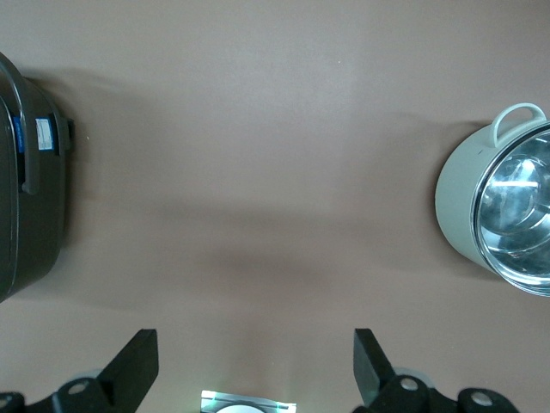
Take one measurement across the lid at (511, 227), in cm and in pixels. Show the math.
Actual size ~ 19.5 cm
Opposite edges: (511, 144), (511, 282)
Size in pixels = 282 - 144 = 138 px
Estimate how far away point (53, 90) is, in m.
0.55
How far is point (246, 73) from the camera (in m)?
0.54
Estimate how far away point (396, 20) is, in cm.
52.0
